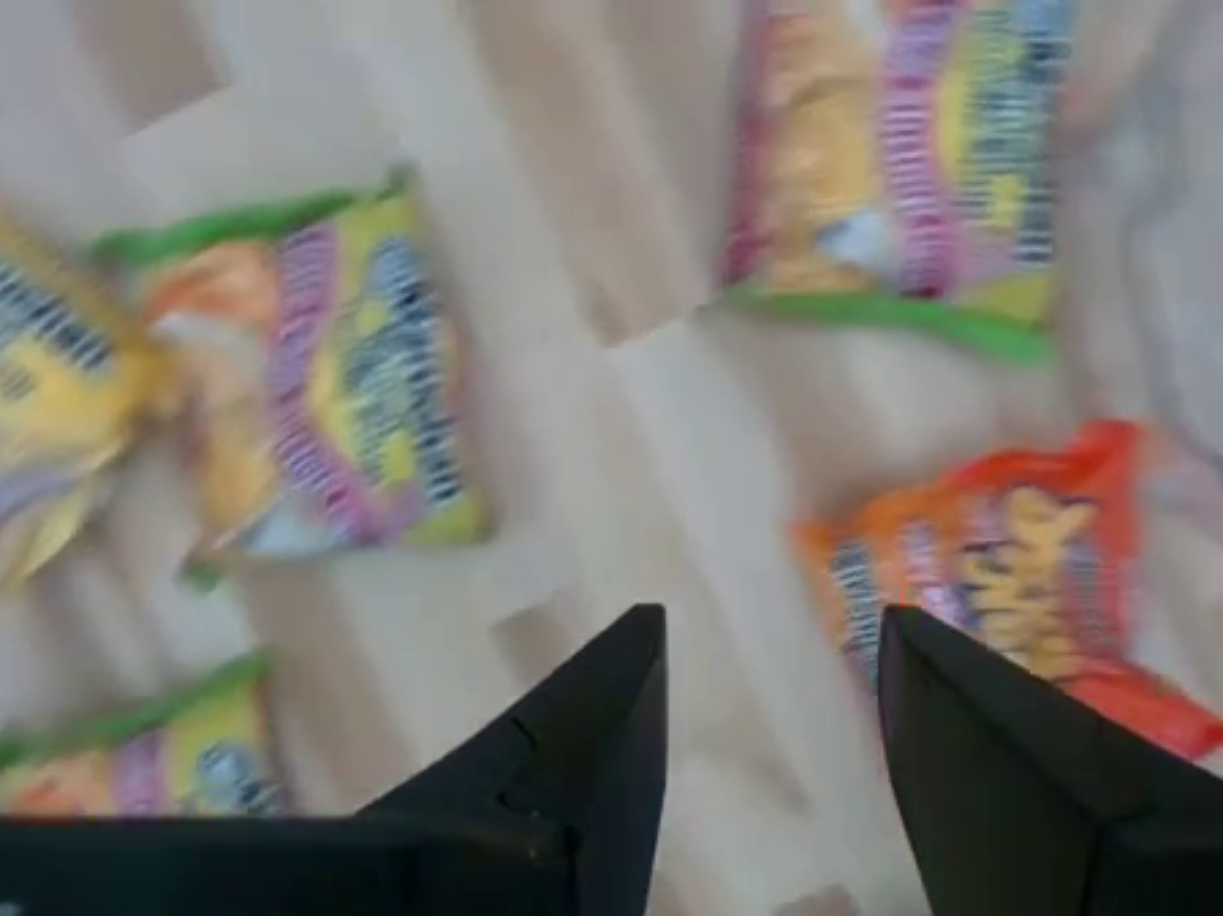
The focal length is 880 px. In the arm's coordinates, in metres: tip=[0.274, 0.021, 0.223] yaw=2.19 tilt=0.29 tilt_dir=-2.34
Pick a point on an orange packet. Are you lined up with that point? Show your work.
Orange packet: at (1025, 588)
Spot straight below the gripper: (758, 496)
Error right in the picture ≈ 0.089 m
Error up in the picture ≈ -0.027 m
Picture right, in the arm's axes = (cos(yaw), sin(yaw)) = (cos(2.19), sin(2.19)) = (-0.580, 0.814)
Picture up, in the arm's axes = (-sin(yaw), cos(yaw)) = (-0.814, -0.580)
Move = error right × picture right + error up × picture up = 0.089 × (-0.580, 0.814) + (-0.027) × (-0.814, -0.580) = (-0.030, 0.088) m
Goal = tip + move = (0.274, 0.021) + (-0.030, 0.088) = (0.244, 0.109) m
Length of the move = √((-0.030)² + 0.088²) = 0.093 m
Lined up (within 0.02 m)? 0.093 ≥ 0.02, so no
